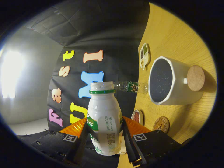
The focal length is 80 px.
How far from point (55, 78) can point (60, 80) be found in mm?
142

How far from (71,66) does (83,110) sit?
0.66 m

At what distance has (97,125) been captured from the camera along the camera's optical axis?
8.7 cm

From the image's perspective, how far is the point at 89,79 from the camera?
0.81 metres

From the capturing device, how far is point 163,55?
0.23m

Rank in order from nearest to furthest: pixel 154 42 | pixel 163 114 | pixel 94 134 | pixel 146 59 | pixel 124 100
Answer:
pixel 94 134 → pixel 163 114 → pixel 154 42 → pixel 146 59 → pixel 124 100

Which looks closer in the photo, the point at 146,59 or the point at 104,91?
the point at 104,91

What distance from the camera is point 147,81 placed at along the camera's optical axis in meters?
0.39

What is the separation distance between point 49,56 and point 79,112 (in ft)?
4.26

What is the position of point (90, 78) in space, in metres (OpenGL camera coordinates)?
(-0.232, 0.073, -0.811)

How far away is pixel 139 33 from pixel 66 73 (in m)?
1.08

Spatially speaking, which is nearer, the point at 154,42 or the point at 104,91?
the point at 104,91

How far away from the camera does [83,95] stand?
0.79 m

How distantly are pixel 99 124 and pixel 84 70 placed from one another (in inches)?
33.61

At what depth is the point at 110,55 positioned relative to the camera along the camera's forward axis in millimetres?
813

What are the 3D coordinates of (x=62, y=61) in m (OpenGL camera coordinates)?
(-0.747, 0.405, -0.953)

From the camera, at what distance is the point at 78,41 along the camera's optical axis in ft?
2.86

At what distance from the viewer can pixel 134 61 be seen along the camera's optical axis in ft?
2.47

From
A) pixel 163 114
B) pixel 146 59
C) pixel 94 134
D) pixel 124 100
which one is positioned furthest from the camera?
pixel 124 100

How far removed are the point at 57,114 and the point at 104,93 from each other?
1.16 metres

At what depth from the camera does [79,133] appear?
7.1cm

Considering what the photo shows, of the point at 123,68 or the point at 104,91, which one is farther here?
the point at 123,68

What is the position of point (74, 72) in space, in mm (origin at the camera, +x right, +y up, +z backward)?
(-459, 174, -870)
